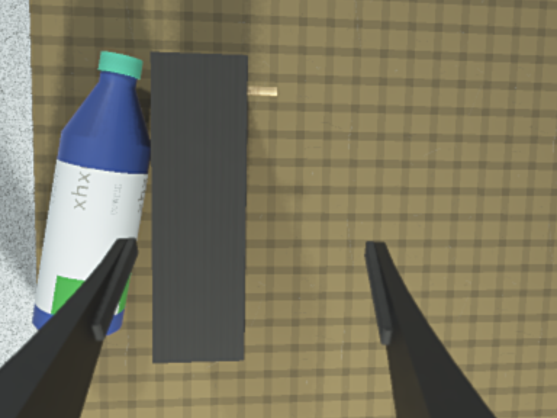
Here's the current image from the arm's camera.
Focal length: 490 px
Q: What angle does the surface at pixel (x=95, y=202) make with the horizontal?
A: 9°
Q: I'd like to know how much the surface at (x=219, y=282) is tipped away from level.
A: 0°
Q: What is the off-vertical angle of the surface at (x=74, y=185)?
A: 71°
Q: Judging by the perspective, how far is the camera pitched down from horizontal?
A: 79°
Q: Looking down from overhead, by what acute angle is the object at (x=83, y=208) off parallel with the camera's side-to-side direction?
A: 79°
